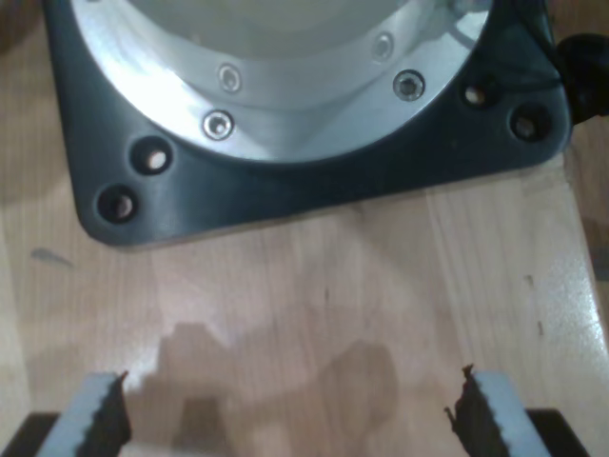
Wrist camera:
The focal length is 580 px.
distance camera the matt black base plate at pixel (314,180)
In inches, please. It's about 6.7 in away.
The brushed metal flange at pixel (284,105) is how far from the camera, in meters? I'd estimate 0.158 m.
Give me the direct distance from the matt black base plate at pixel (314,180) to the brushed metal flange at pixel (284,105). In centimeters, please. Best guess: 2.4 cm.
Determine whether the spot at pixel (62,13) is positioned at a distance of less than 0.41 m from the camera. yep
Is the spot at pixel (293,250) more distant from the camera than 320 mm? nope
